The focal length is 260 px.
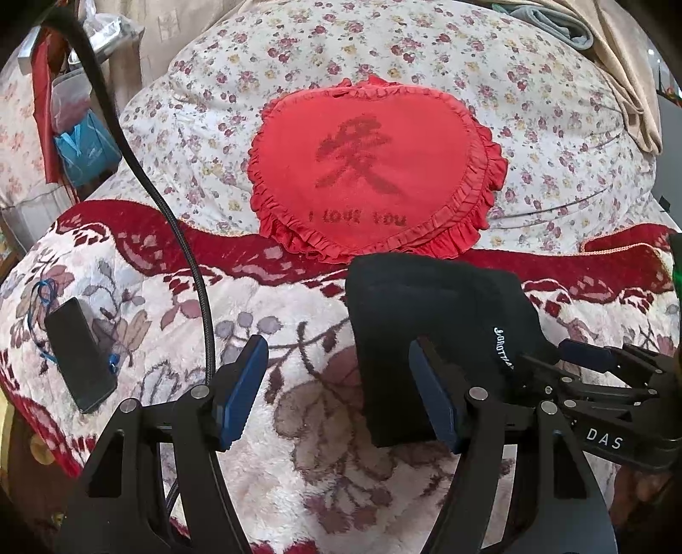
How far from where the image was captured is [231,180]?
0.472 meters

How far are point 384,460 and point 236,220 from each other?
0.471m

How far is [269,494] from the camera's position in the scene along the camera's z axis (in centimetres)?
15.3

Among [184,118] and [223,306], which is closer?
[223,306]

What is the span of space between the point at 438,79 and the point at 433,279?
16.59 inches

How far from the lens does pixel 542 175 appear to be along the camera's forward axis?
1.282ft

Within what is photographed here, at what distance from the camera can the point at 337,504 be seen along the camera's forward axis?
0.485ft

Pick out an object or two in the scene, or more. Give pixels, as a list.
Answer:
- black braided cable (169, 220)
- blue bag (85, 154)
- black rectangular phone (79, 354)

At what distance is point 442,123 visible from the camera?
0.323m

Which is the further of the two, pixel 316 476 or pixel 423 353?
pixel 316 476

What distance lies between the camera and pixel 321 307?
29.4cm

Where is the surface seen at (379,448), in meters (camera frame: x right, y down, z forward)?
(0.033, 0.136, 0.179)

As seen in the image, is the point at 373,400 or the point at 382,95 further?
the point at 382,95

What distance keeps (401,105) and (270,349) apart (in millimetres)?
378

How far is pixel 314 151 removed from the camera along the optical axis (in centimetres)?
34.5

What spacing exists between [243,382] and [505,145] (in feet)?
1.901

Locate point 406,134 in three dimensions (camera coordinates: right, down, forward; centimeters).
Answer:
(9.7, -20.6, 32.6)

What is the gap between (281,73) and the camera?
1.361 feet
